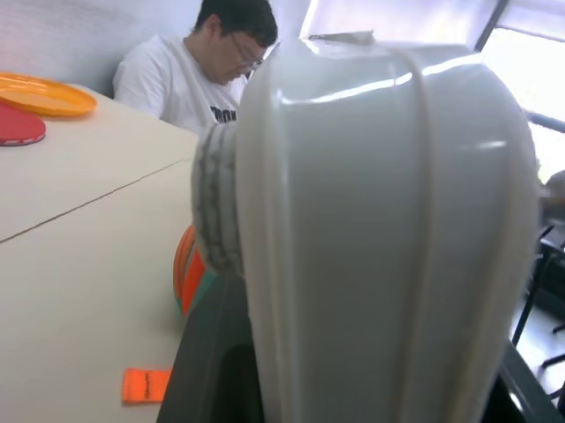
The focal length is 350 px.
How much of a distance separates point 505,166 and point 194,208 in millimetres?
51

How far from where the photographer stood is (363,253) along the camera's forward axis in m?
0.054

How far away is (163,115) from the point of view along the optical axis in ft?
2.870

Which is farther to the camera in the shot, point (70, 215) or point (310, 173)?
point (70, 215)

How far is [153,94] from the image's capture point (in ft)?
2.597

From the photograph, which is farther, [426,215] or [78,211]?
[78,211]

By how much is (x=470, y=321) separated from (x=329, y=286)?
25 mm

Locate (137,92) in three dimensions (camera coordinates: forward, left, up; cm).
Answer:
(76.9, 32.3, 26.8)

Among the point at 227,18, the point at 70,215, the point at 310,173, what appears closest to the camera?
the point at 310,173

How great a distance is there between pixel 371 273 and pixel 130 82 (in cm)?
86.0

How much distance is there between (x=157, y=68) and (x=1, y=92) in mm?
380

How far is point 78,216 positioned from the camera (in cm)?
35.1

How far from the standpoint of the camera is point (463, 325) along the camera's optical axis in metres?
0.058

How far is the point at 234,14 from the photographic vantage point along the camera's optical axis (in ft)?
2.851

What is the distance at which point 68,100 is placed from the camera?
1.925ft

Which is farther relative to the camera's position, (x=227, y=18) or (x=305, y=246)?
(x=227, y=18)

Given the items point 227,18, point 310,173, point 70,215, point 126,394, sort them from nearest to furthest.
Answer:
1. point 310,173
2. point 126,394
3. point 70,215
4. point 227,18

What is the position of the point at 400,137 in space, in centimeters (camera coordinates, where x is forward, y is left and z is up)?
(5.3, -1.8, 1.2)

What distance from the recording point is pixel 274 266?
5.5 cm

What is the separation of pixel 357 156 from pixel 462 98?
0.020 m

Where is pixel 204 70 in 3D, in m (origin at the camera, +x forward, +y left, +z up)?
(0.943, 0.213, 0.388)

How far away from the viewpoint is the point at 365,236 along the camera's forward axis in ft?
0.176
